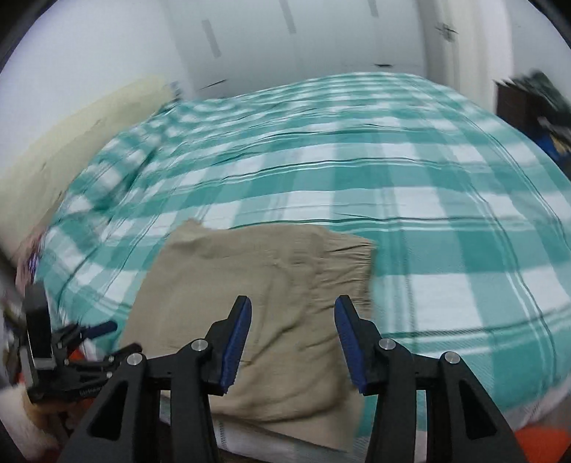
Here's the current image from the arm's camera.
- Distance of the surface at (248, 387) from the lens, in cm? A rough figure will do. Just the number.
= 15
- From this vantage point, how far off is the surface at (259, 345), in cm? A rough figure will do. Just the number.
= 18
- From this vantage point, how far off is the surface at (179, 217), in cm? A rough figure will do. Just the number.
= 47
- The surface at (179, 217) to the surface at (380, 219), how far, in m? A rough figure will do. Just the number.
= 0.41
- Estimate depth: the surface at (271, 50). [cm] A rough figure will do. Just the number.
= 168
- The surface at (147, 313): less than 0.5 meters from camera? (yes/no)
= yes
